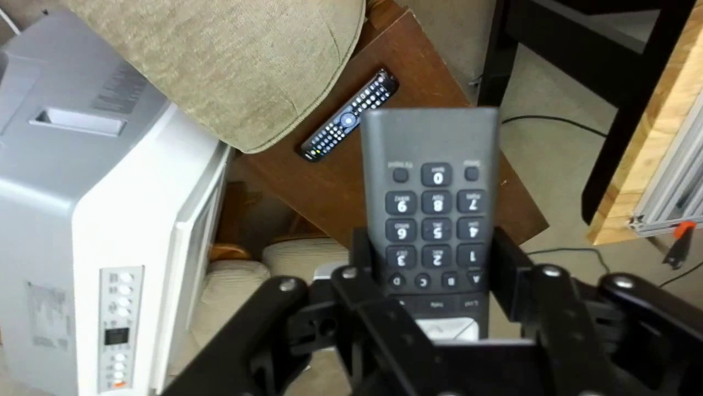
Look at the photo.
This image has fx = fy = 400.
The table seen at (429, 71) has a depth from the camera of 67.8 centimeters.
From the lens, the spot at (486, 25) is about 120.7 centimeters away.
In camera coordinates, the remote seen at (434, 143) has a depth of 14.2 centimeters.
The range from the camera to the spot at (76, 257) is 47.4 centimeters.
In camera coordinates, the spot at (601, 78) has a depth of 75.6 centimeters.
